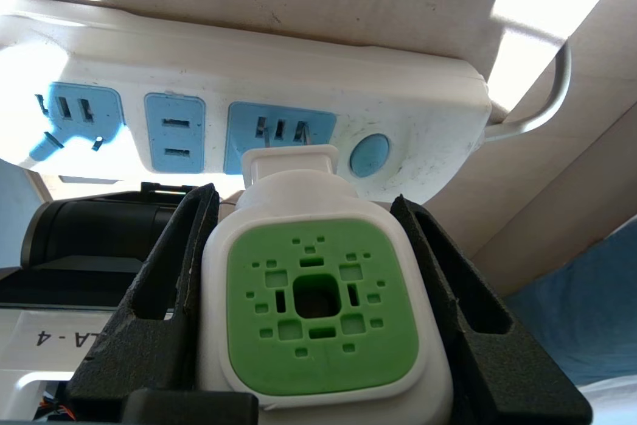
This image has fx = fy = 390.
Horizontal direction for moving the round button at (369,154) to the strip at (210,91)? (left/right)
left
Compared with 1 cm, is the round button at (369,154) wider?
yes
